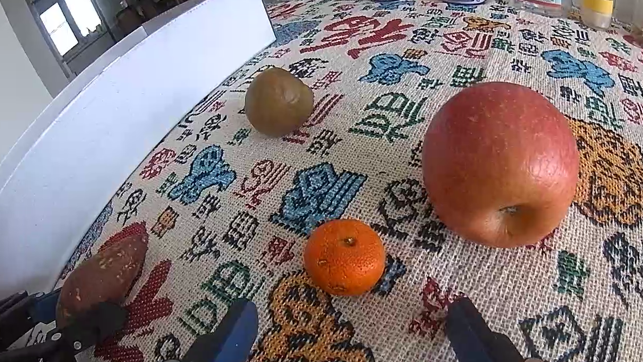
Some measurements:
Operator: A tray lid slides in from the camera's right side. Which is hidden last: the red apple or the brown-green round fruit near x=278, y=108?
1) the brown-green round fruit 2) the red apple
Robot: 1) the brown-green round fruit
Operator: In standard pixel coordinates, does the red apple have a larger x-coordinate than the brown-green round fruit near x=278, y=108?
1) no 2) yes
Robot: 2) yes
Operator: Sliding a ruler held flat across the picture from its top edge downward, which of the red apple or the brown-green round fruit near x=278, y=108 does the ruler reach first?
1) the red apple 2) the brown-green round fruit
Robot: 2) the brown-green round fruit
